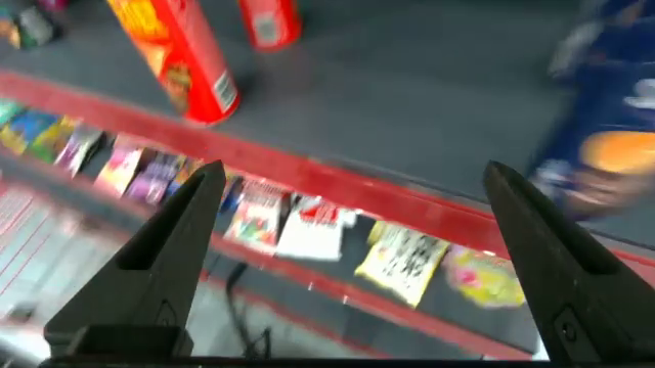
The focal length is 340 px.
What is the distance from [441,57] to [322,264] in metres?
0.46

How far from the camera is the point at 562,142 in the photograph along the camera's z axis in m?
0.21

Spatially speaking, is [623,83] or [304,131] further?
[304,131]

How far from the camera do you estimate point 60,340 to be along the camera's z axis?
0.208 ft

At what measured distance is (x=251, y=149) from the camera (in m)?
0.33

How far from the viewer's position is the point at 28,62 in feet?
1.57

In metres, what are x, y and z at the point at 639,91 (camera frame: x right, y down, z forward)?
(0.151, -0.046, 0.164)

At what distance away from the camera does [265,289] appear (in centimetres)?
108.6

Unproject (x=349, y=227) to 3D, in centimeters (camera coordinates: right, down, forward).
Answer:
(4.6, 8.9, 72.2)

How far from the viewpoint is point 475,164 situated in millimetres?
289

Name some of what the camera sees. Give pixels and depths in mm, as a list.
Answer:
- red can [180,56]: 279 mm

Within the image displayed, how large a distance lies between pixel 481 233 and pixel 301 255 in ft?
1.59

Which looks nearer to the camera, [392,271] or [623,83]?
[623,83]

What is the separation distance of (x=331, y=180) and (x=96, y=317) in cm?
24.7

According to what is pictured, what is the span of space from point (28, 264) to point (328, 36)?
1595 millimetres

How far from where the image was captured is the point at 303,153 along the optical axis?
31.4cm

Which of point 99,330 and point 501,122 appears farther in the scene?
point 501,122

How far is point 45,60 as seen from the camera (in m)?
0.48
